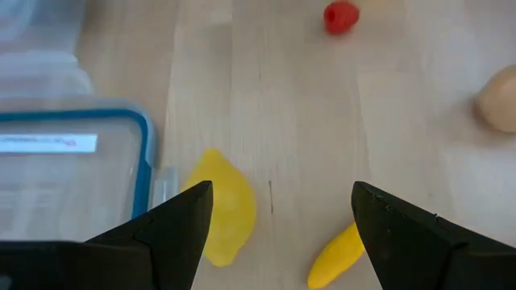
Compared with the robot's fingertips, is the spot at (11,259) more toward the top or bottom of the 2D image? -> bottom
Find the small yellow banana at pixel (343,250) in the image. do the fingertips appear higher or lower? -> higher
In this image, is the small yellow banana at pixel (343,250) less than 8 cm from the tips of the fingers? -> yes
